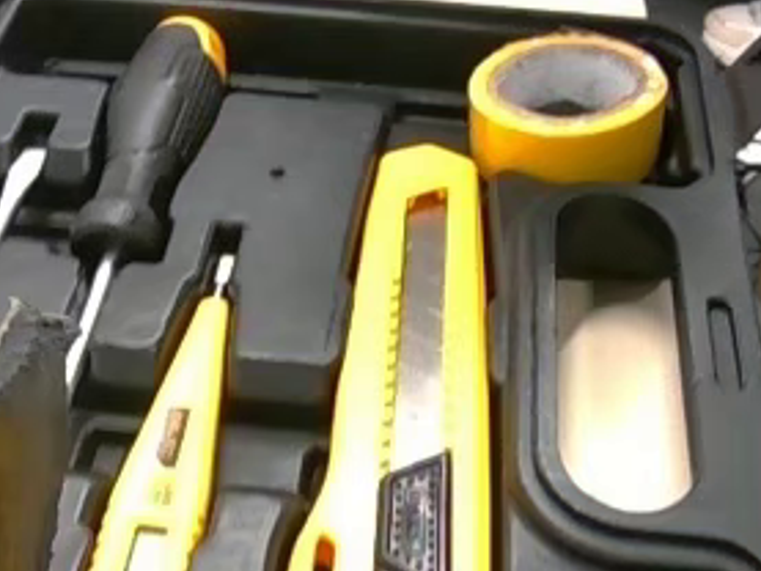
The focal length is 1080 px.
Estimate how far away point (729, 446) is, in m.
0.197
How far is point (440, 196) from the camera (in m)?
0.249
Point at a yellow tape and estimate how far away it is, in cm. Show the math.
Pixel: (567, 102)
Edges: (471, 108), (666, 108)
Size in the image = 666 - 471 = 195 px
Real size ~ 4.5 cm
Distance from the camera = focal length * real size / size in the image = 1080 * 4.5 / 195 = 24.9 cm
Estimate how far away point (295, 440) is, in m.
0.216
